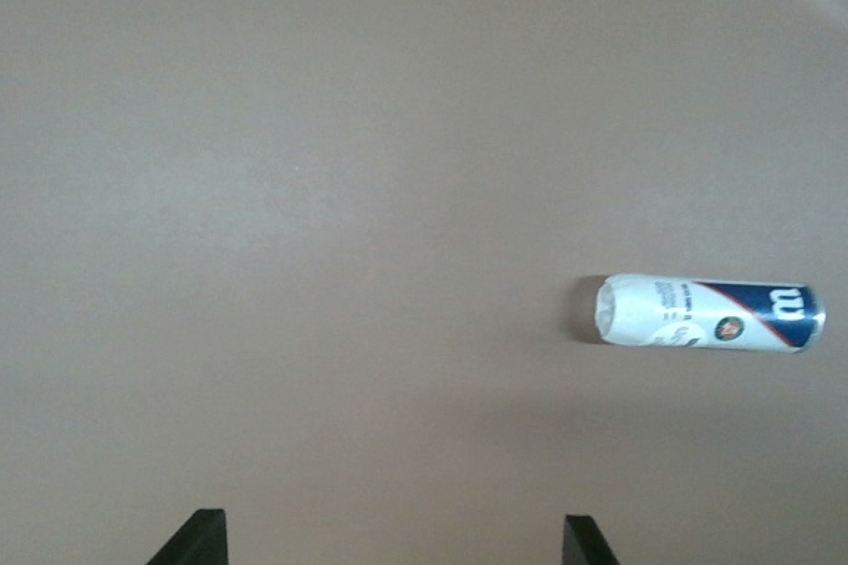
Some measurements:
the can length (cm): 23
width of the can (cm): 7
sensor-to-can distance (cm): 57
